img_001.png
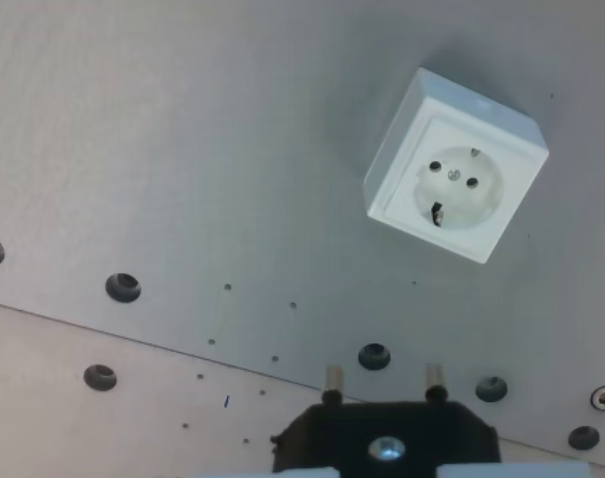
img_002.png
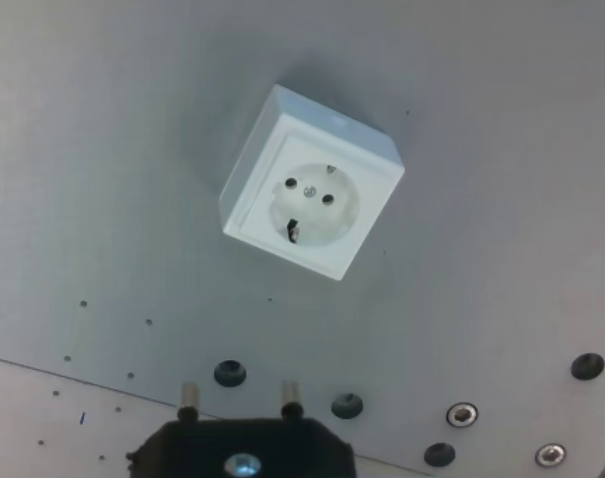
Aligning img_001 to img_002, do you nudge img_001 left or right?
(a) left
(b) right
(a)
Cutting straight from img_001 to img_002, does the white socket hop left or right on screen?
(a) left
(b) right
(a)
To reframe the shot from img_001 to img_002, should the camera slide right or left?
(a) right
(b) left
(a)
